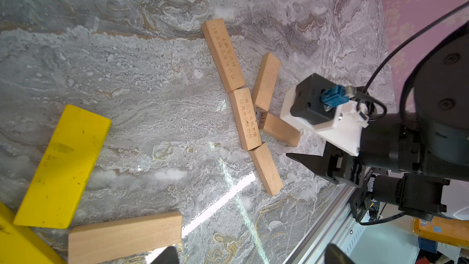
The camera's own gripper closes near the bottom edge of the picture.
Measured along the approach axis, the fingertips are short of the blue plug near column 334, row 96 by 7.8 cm.
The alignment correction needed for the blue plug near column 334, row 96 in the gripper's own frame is 6.5 cm right and 6.2 cm up.
